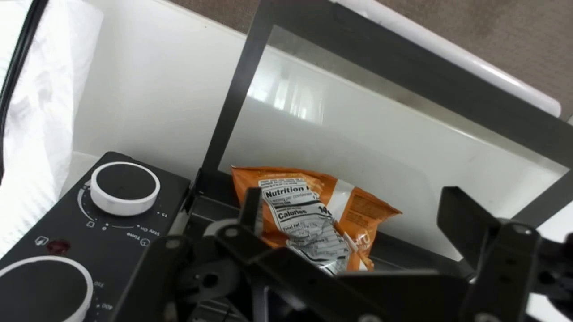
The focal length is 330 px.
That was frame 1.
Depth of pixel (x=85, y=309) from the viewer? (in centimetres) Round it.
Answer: 15 cm
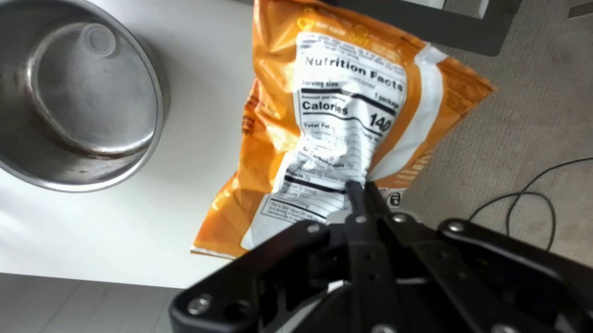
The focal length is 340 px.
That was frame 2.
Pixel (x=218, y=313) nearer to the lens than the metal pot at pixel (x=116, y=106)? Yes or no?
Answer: yes
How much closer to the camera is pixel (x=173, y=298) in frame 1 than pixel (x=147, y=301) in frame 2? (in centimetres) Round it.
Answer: 82 cm
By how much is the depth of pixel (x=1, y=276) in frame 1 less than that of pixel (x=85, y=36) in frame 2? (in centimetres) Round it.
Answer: 16 cm
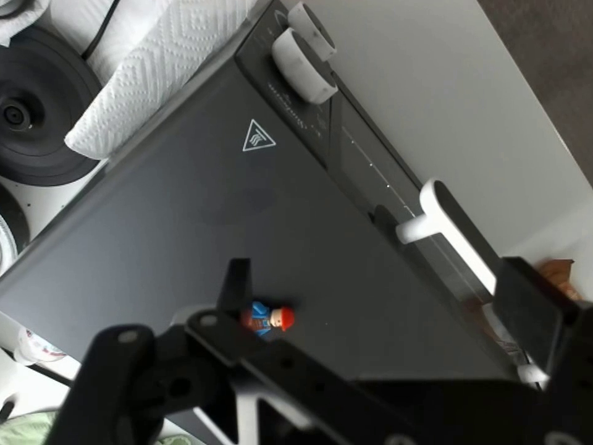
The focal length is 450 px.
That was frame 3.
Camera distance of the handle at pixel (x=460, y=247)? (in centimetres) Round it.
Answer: 24 cm
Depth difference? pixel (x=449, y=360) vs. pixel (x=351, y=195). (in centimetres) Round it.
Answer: 5 cm
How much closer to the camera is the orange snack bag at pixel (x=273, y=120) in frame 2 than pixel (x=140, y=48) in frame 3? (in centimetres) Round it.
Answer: 14 cm
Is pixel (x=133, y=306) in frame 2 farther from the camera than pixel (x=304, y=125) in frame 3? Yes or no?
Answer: yes
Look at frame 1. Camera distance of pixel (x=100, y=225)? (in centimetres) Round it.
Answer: 21 cm
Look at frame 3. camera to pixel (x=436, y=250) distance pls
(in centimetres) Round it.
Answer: 44 cm
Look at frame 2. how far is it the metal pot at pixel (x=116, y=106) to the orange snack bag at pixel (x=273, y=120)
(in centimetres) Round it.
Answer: 26 cm
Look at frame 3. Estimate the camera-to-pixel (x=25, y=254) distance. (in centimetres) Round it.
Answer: 26 cm
